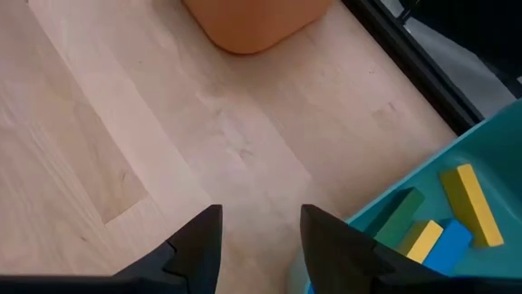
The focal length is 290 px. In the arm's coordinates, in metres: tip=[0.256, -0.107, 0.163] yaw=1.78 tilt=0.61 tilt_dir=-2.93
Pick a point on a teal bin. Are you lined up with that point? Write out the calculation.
Teal bin: pixel (487, 148)
Spot straight below the gripper: (244, 230)
Error right in the picture ≈ 0.230 m
Error up in the picture ≈ 0.076 m
Picture right, in the arm's axes = (cos(yaw), sin(yaw)) = (cos(1.78), sin(1.78)) = (-0.208, 0.978)
Picture up, in the arm's axes = (-sin(yaw), cos(yaw)) = (-0.978, -0.208)
Move = error right × picture right + error up × picture up = 0.230 × (-0.208, 0.978) + 0.076 × (-0.978, -0.208) = (-0.122, 0.209) m
Target = tip + move = (0.256, -0.107) + (-0.122, 0.209) = (0.134, 0.102) m
Distance to move = √((-0.122)² + 0.209²) = 0.242 m
Lined up (within 0.02 m)? 0.242 ≥ 0.02, so no
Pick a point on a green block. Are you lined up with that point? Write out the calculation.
Green block: pixel (390, 235)
Spot straight below the gripper: (244, 230)
Error right in the picture ≈ 0.127 m
Error up in the picture ≈ -0.004 m
Picture right, in the arm's axes = (cos(yaw), sin(yaw)) = (cos(1.78), sin(1.78)) = (-0.208, 0.978)
Picture up, in the arm's axes = (-sin(yaw), cos(yaw)) = (-0.978, -0.208)
Move = error right × picture right + error up × picture up = 0.127 × (-0.208, 0.978) + (-0.004) × (-0.978, -0.208) = (-0.023, 0.125) m
Target = tip + move = (0.256, -0.107) + (-0.023, 0.125) = (0.233, 0.018) m
Distance to move = √((-0.023)² + 0.125²) = 0.127 m
Lined up (within 0.02 m)? 0.127 ≥ 0.02, so no
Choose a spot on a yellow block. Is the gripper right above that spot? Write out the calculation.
Yellow block: pixel (466, 198)
Spot straight below the gripper: (244, 230)
Error right in the picture ≈ 0.206 m
Error up in the picture ≈ 0.030 m
Picture right, in the arm's axes = (cos(yaw), sin(yaw)) = (cos(1.78), sin(1.78)) = (-0.208, 0.978)
Picture up, in the arm's axes = (-sin(yaw), cos(yaw)) = (-0.978, -0.208)
Move = error right × picture right + error up × picture up = 0.206 × (-0.208, 0.978) + 0.030 × (-0.978, -0.208) = (-0.072, 0.195) m
Target = tip + move = (0.256, -0.107) + (-0.072, 0.195) = (0.184, 0.088) m
Distance to move = √((-0.072)² + 0.195²) = 0.208 m
Lined up (within 0.02 m)? 0.208 ≥ 0.02, so no
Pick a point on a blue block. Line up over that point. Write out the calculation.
Blue block: pixel (450, 248)
Spot straight below the gripper: (244, 230)
Error right in the picture ≈ 0.186 m
Error up in the picture ≈ -0.015 m
Picture right, in the arm's axes = (cos(yaw), sin(yaw)) = (cos(1.78), sin(1.78)) = (-0.208, 0.978)
Picture up, in the arm's axes = (-sin(yaw), cos(yaw)) = (-0.978, -0.208)
Move = error right × picture right + error up × picture up = 0.186 × (-0.208, 0.978) + (-0.015) × (-0.978, -0.208) = (-0.024, 0.185) m
Target = tip + move = (0.256, -0.107) + (-0.024, 0.185) = (0.232, 0.078) m
Distance to move = √((-0.024)² + 0.185²) = 0.187 m
Already lined up (within 0.02 m)? 0.187 ≥ 0.02, so no
